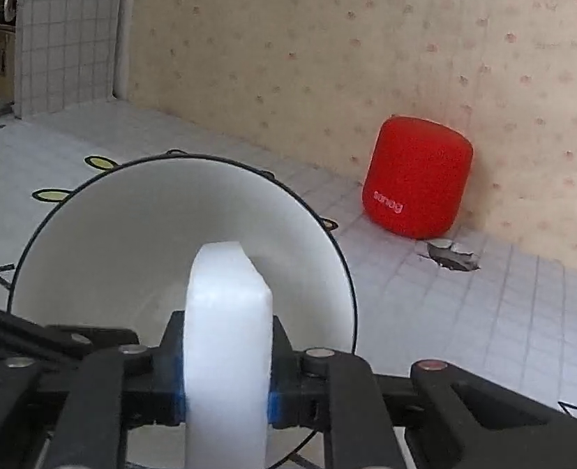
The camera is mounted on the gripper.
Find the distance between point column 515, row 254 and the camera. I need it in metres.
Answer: 0.397
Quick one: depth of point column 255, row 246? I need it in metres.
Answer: 0.176
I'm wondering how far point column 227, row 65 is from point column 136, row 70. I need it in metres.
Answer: 0.126
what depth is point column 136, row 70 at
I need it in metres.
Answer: 0.543
